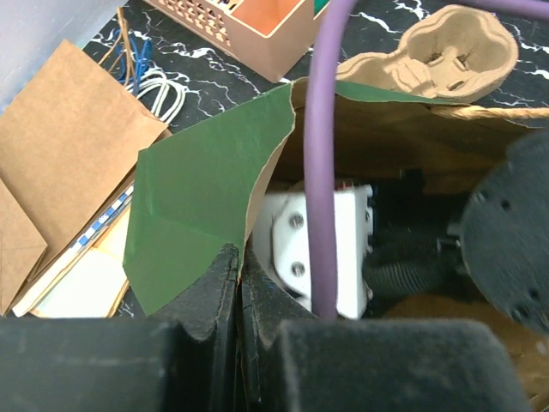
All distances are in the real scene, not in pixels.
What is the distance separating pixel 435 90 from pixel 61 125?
0.47 meters

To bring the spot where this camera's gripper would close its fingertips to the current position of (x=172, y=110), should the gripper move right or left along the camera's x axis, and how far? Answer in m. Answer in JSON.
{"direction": "left", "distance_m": 0.123}

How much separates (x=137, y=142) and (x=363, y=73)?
0.27m

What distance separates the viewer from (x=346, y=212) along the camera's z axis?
0.504 feet

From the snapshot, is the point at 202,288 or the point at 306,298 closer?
the point at 202,288

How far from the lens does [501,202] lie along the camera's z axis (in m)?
0.12

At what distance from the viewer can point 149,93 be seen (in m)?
0.52

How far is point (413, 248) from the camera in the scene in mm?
186

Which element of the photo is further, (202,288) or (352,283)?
(352,283)

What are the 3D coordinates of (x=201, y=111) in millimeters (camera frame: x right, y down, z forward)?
(-101, -130, 504)

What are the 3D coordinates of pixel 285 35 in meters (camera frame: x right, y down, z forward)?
(0.012, -0.203, 0.446)

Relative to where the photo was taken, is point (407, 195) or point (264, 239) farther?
point (407, 195)

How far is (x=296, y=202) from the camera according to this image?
0.496 feet

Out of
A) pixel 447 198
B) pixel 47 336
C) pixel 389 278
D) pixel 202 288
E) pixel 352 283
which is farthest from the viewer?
pixel 447 198

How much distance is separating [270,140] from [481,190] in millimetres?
69

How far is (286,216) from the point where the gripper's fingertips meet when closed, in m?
0.02

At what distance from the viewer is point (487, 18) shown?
41.7 cm

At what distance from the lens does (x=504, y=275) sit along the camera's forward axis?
4.51 inches

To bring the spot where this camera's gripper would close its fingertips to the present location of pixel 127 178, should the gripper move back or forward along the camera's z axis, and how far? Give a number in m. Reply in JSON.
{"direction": "forward", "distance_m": 0.295}

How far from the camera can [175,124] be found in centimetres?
50.1

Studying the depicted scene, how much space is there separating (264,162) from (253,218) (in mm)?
20

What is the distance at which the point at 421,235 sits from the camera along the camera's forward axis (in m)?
0.19

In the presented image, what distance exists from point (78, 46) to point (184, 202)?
0.53 meters

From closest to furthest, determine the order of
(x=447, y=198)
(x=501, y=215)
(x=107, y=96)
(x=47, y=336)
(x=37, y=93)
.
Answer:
(x=47, y=336) → (x=501, y=215) → (x=447, y=198) → (x=107, y=96) → (x=37, y=93)

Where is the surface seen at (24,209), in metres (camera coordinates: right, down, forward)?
(-0.325, 0.004, 0.455)

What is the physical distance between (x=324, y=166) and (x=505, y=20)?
0.53 m

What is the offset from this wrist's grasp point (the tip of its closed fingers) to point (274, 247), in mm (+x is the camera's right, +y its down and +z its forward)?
(14, -2, 5)
